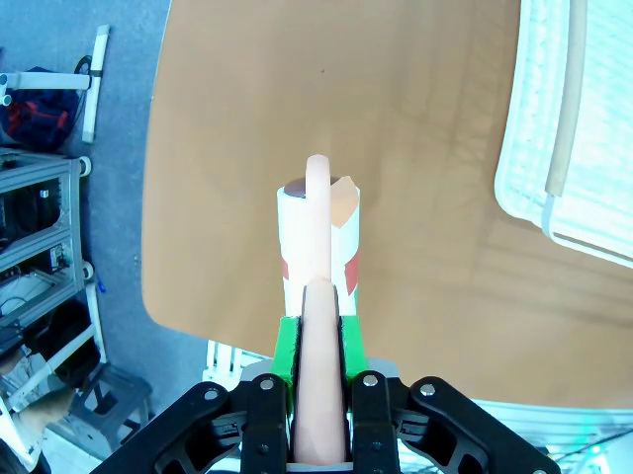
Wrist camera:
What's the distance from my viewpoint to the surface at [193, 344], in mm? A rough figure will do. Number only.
1423
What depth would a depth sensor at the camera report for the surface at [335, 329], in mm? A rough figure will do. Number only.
135
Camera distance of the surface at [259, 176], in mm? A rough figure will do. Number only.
368
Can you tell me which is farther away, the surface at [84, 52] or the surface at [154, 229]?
surface at [84, 52]
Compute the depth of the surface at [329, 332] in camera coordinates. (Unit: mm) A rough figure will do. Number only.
131
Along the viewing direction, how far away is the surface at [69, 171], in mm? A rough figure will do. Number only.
1137
